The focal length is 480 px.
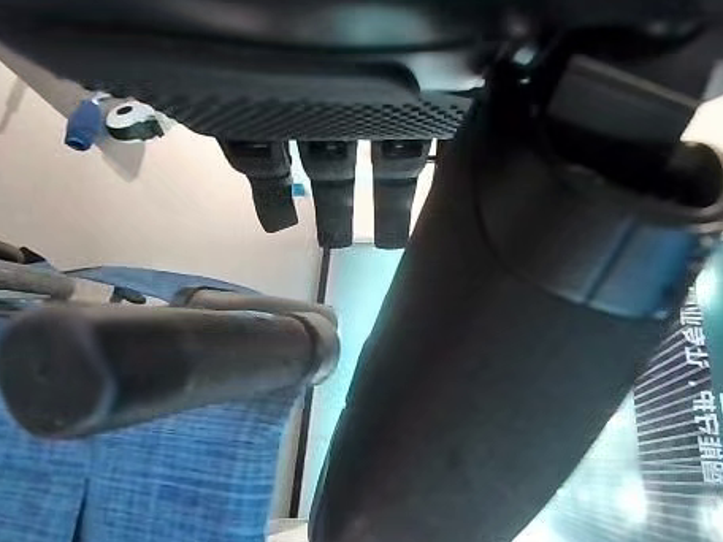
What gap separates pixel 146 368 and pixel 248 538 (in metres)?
0.139

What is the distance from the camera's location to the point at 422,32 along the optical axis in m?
0.049

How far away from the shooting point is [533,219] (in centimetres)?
4.7

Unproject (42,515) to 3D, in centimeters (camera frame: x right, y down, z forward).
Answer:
(-15.6, 12.0, 23.5)

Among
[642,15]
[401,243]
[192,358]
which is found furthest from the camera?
[401,243]

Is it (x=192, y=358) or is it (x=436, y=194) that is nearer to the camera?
(x=436, y=194)

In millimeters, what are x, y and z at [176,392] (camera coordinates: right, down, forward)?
(-44, 29, 117)

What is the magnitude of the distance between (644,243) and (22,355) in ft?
0.372

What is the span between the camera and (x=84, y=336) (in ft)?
0.332

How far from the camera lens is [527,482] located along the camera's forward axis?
0.058 meters

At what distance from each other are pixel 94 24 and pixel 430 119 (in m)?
0.047

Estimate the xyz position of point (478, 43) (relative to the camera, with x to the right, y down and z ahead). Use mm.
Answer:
(12, -24, 51)

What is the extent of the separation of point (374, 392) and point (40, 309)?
0.082m

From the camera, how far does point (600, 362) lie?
0.163 ft

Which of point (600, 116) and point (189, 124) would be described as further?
point (189, 124)

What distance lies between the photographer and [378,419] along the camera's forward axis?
6.2 cm

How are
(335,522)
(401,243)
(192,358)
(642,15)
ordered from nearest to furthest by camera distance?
1. (642,15)
2. (335,522)
3. (192,358)
4. (401,243)

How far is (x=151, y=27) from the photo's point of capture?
1.99 inches

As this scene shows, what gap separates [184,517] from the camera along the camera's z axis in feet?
0.715

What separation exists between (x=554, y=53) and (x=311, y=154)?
0.295ft

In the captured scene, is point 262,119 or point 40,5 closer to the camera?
point 40,5

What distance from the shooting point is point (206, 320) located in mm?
138

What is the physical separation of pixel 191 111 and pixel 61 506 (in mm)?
245
